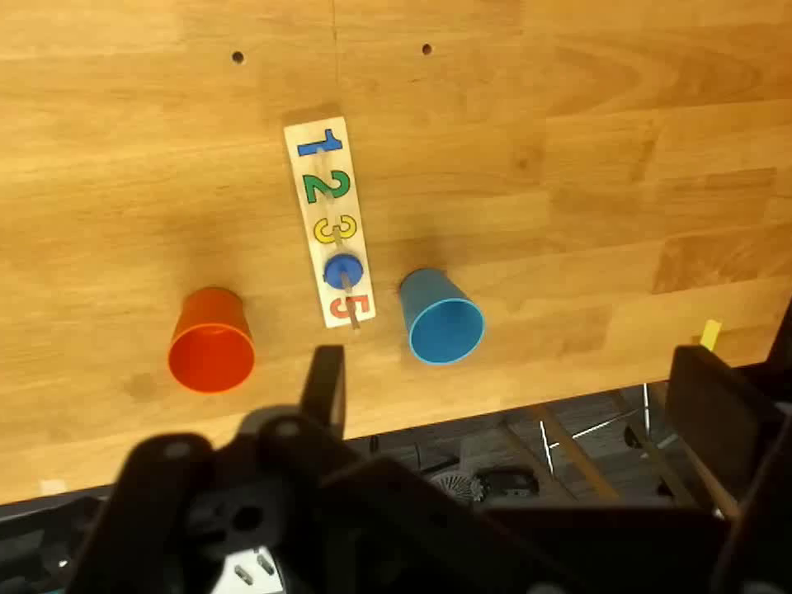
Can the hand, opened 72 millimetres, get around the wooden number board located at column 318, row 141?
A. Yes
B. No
A.
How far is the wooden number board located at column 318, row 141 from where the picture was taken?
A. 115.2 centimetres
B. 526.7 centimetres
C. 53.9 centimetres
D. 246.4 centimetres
C.
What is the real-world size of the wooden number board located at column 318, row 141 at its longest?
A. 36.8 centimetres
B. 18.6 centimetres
B.
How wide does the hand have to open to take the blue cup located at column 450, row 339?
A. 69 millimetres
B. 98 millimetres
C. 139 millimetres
B.
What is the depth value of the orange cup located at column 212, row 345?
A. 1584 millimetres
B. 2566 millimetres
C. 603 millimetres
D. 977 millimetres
C.
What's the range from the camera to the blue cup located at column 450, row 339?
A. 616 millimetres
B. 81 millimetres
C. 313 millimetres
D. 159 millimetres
A.
